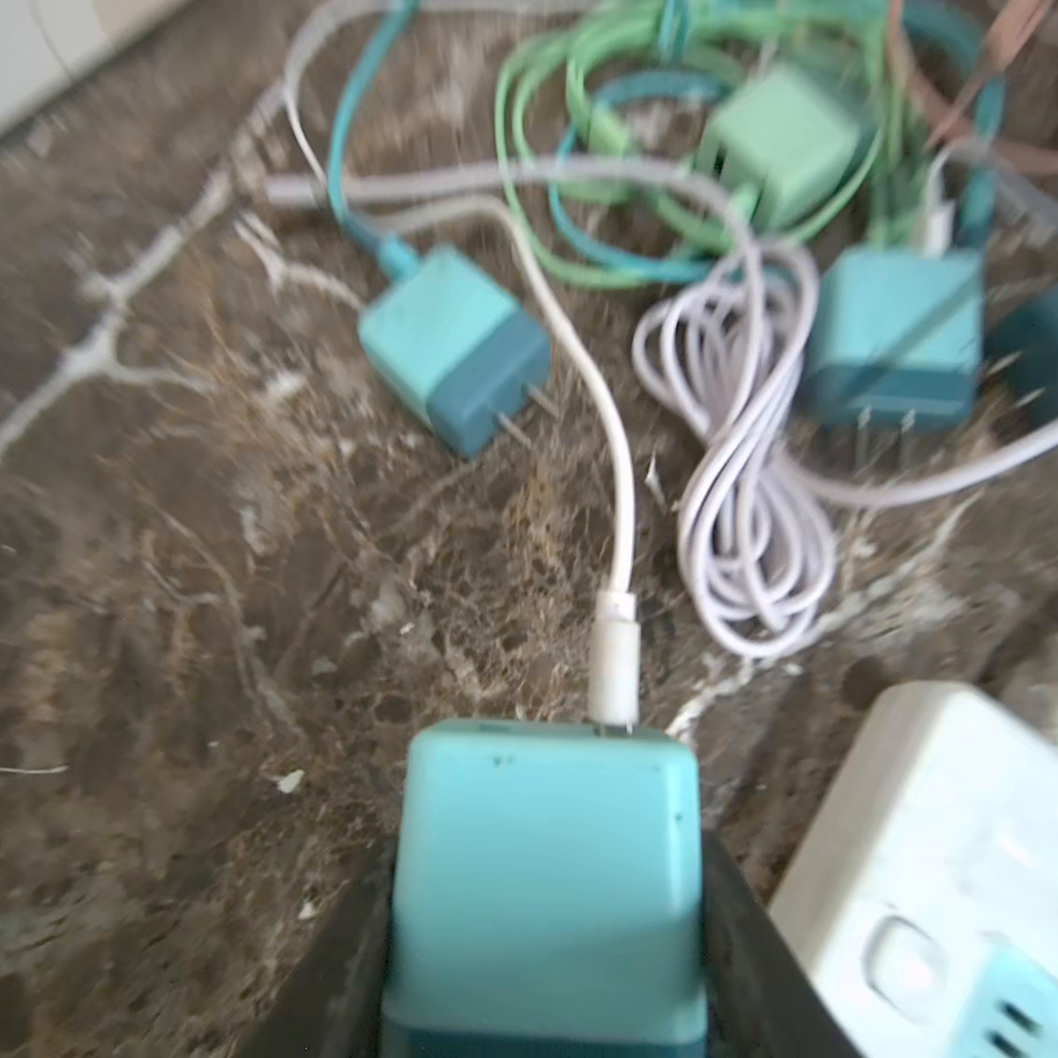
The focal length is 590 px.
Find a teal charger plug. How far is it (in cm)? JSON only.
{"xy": [546, 897], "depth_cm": 7.4}
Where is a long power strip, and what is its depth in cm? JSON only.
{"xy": [999, 916], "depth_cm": 13.2}
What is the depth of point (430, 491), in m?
0.19
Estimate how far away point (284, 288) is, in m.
0.21
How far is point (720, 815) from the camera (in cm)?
16.5
